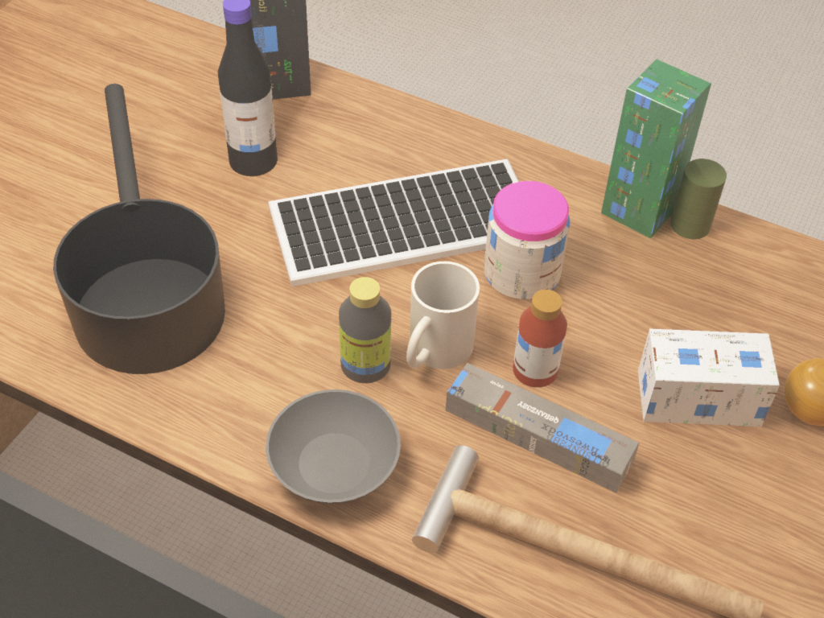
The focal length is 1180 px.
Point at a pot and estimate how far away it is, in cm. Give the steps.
Location: (140, 273)
Endpoints: (54, 257), (189, 209)
Apparent size = sqrt((189 - 54)^2 + (257 - 209)^2) = 143 px
True size: about 15.1 cm
Distance from the camera = focal length * true size / apparent size = 1180 * 15.1 / 143 = 124.6 cm
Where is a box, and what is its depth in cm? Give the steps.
Location: (707, 377)
Endpoints: (638, 374), (778, 380)
Apparent size = sqrt((778 - 638)^2 + (380 - 374)^2) = 140 px
True size: about 14.2 cm
Distance from the camera = focal length * true size / apparent size = 1180 * 14.2 / 140 = 119.7 cm
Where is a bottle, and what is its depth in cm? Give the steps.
Location: (540, 340)
Endpoints: (518, 334), (563, 342)
Apparent size = sqrt((563 - 518)^2 + (342 - 334)^2) = 46 px
True size: about 4.6 cm
Distance from the camera = focal length * true size / apparent size = 1180 * 4.6 / 46 = 118.0 cm
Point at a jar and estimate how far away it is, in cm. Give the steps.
Location: (526, 239)
Endpoints: (516, 298), (535, 182)
Apparent size = sqrt((535 - 516)^2 + (298 - 182)^2) = 118 px
True size: about 13.0 cm
Distance from the camera = focal length * true size / apparent size = 1180 * 13.0 / 118 = 130.0 cm
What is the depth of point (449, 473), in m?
1.145
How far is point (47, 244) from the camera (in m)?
1.363
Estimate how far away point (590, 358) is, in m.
1.273
